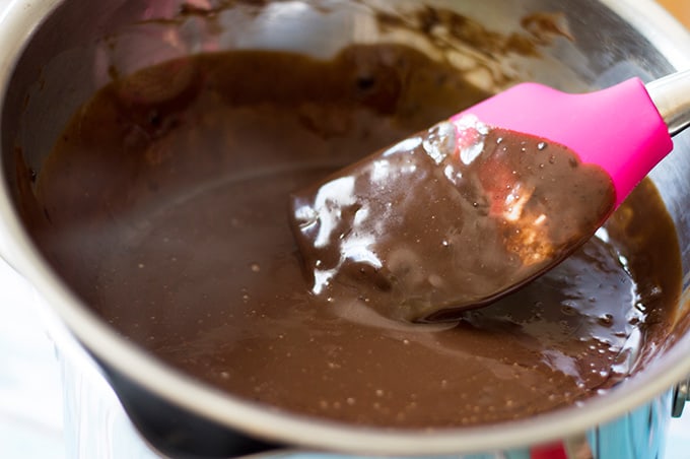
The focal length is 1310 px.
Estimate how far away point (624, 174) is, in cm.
28.8
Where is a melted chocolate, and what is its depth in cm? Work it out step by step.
Position in the image: (243, 279)
Endpoints: (19, 162), (653, 345)
Size in the image = √((653 - 19)² + (345 - 162)²) = 660 px
Physical size ≈ 16.0 cm
Distance = focal length · physical size / size in the image = 1310 · 16.0 / 660 = 31.8 cm
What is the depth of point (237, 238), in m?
0.329
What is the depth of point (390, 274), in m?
0.299
